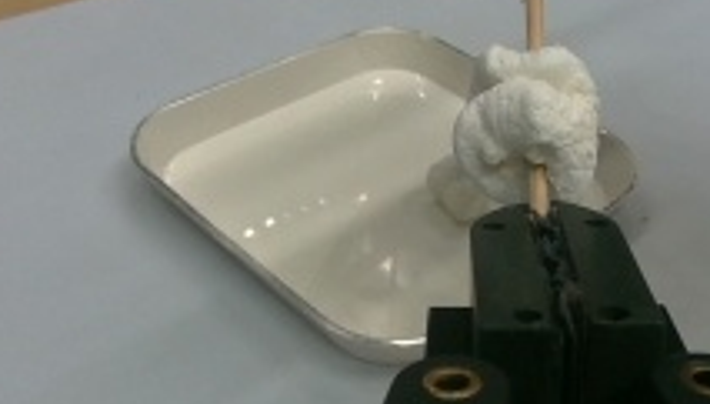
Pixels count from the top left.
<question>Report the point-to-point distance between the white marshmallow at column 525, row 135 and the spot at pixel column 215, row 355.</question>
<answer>14.1 cm</answer>
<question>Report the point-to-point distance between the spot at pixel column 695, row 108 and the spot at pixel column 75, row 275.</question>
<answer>28.0 cm</answer>
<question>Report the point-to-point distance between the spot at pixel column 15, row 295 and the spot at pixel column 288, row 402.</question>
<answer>9.7 cm</answer>
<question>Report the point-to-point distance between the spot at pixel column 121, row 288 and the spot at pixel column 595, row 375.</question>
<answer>20.1 cm</answer>
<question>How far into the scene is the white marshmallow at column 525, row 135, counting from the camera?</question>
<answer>12.0 cm</answer>
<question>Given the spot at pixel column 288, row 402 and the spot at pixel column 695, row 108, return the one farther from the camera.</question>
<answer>the spot at pixel column 695, row 108</answer>
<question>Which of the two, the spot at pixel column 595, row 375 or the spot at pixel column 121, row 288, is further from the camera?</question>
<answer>the spot at pixel column 121, row 288</answer>
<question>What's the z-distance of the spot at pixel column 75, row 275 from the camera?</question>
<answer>25.4 cm</answer>
